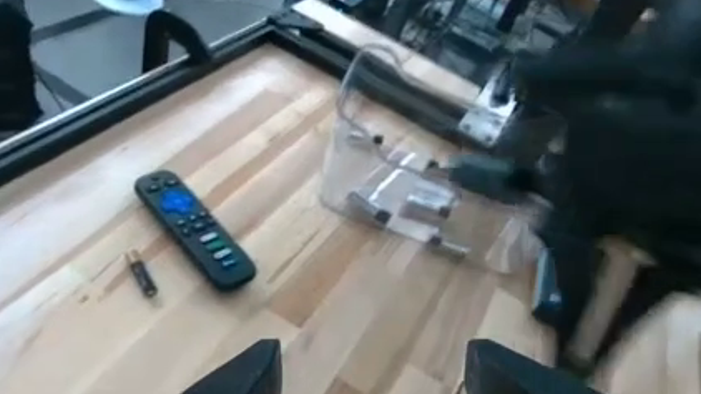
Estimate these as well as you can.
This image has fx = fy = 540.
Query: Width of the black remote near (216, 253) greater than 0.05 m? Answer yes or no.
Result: No
